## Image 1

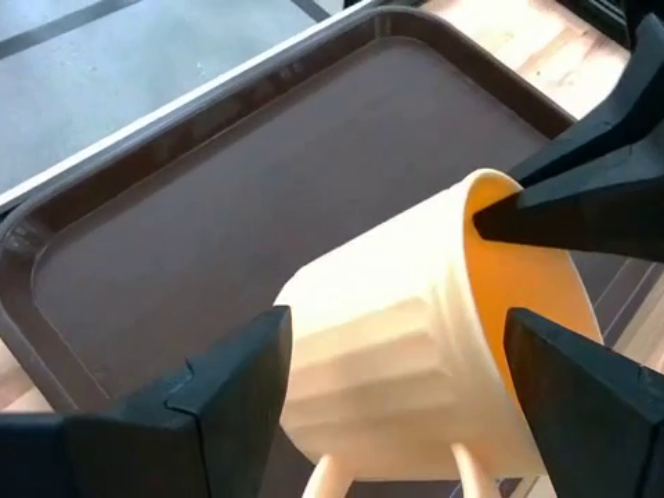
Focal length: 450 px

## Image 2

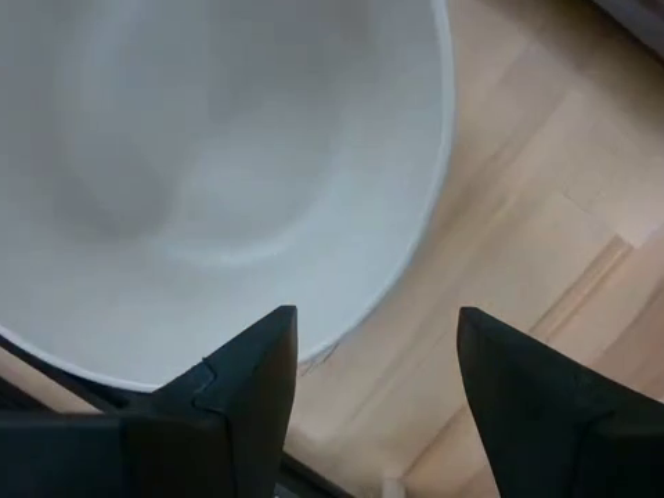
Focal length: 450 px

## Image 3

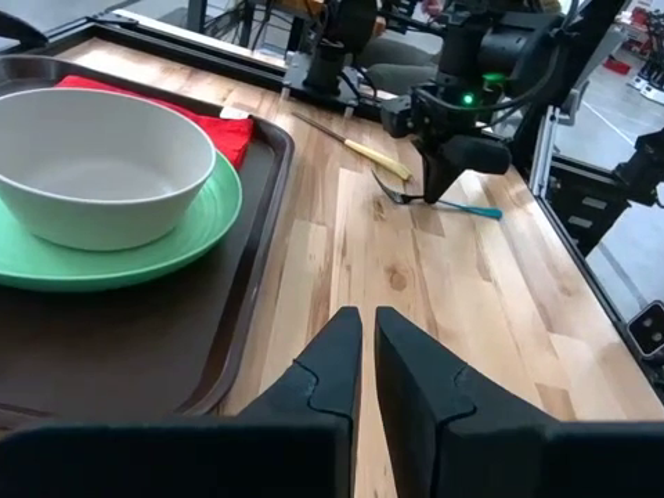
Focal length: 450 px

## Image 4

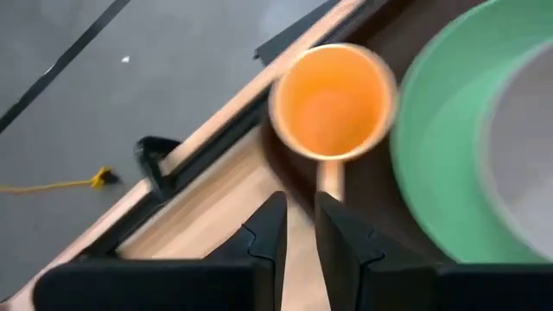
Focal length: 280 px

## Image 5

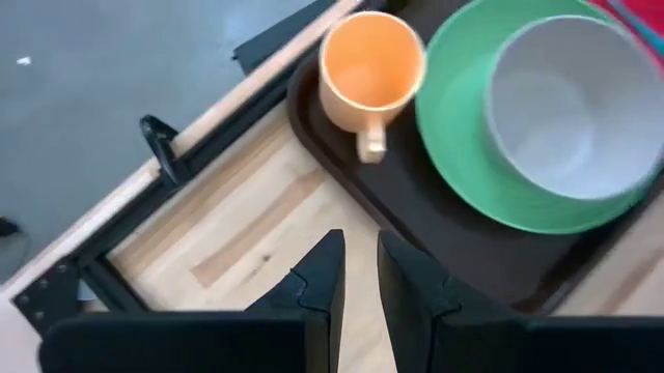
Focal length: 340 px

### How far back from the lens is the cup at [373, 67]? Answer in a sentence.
The range from the camera to the cup at [373, 67] is 32.9 centimetres.

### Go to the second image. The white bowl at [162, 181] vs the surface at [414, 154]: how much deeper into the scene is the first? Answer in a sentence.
With the surface at [414, 154] set to zero depth, the white bowl at [162, 181] sits at 6.1 centimetres.

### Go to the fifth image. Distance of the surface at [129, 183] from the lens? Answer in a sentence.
From the lens, the surface at [129, 183] is about 33.5 centimetres away.

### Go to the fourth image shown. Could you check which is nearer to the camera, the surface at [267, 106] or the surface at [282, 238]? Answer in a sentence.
For the surface at [267, 106] versus the surface at [282, 238], closer to the camera is the surface at [282, 238].

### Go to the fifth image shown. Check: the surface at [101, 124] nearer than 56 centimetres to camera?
no

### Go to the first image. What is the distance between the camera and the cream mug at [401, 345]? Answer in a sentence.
The distance from the camera to the cream mug at [401, 345] is 10.5 centimetres.

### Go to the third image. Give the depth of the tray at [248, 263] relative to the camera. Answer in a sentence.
Relative to the camera, the tray at [248, 263] sits at a depth of 37.7 centimetres.

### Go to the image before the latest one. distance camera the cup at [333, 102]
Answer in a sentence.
The cup at [333, 102] appears at a camera distance of 26.3 centimetres.

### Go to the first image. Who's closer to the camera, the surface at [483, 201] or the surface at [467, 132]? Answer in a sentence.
From the camera's viewpoint, the closer of the surface at [483, 201] and the surface at [467, 132] is the surface at [483, 201].

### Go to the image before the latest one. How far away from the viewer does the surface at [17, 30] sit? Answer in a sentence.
The camera is separated from the surface at [17, 30] by 164.3 centimetres.

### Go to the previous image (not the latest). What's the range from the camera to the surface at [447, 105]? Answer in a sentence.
From the lens, the surface at [447, 105] is about 26.1 centimetres away.

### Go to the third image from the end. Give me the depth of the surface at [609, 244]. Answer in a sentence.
The estimated depth of the surface at [609, 244] from the camera is 275.4 centimetres.

